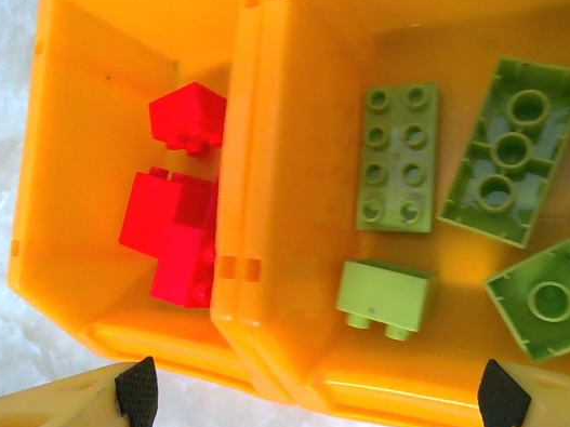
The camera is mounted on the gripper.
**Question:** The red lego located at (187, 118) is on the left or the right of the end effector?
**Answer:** Hmm, left.

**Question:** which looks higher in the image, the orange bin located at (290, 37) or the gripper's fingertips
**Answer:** In the image, the orange bin located at (290, 37) appears higher than the gripper's fingertips.

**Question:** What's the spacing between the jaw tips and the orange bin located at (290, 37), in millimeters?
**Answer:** It's 103 mm.

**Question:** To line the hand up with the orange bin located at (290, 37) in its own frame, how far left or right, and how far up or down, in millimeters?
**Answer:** It's 8 mm left and 67 mm up.

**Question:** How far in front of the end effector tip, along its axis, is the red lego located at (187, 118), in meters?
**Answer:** About 0.139 m along the axis.

